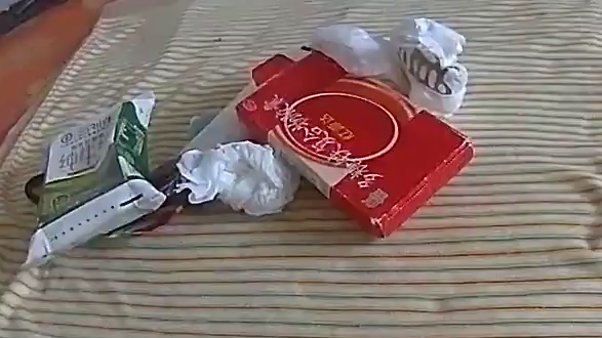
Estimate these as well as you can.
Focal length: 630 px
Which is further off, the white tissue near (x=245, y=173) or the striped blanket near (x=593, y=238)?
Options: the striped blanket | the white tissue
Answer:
the white tissue
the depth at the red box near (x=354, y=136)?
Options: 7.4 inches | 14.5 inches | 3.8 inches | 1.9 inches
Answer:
14.5 inches
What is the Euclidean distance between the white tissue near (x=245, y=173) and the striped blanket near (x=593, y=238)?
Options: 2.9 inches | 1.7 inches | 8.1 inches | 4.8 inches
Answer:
8.1 inches
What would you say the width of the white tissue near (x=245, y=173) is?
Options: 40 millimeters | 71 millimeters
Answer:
40 millimeters
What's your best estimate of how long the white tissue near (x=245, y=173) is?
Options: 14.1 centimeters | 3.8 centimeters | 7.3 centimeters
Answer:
7.3 centimeters
